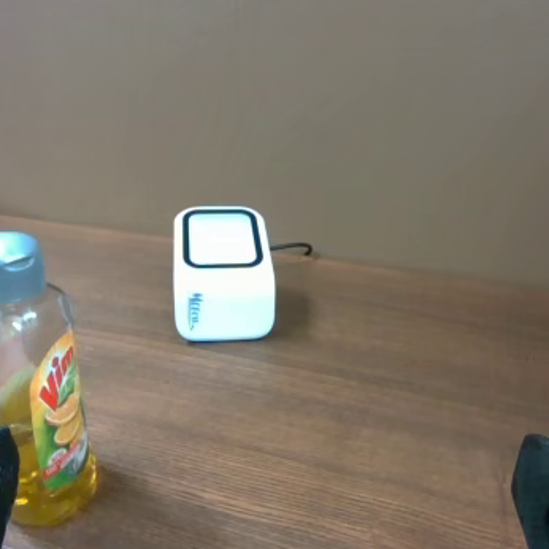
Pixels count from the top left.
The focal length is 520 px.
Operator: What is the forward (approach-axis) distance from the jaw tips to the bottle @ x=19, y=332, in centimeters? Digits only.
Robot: 13.7
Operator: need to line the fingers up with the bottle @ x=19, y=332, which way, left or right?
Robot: left
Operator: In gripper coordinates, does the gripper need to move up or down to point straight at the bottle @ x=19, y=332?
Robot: down
